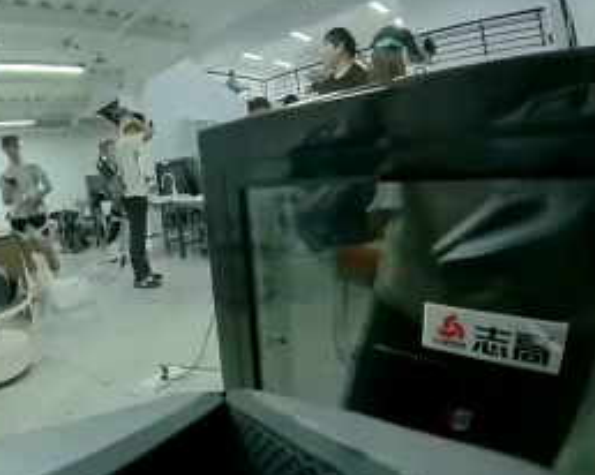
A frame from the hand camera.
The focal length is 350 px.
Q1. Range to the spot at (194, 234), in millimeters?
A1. I'd estimate 4397 millimeters.

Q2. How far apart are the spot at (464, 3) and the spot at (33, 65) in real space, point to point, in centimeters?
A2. Just about 713.5 centimeters.

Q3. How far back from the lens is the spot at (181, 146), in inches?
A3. Depth: 206.1 inches.

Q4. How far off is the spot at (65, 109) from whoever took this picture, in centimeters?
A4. Depth: 467.0 centimeters.

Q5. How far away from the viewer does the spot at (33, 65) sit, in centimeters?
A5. Estimated at 289.8 centimeters.

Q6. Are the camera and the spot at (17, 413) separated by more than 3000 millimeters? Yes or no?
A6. No.

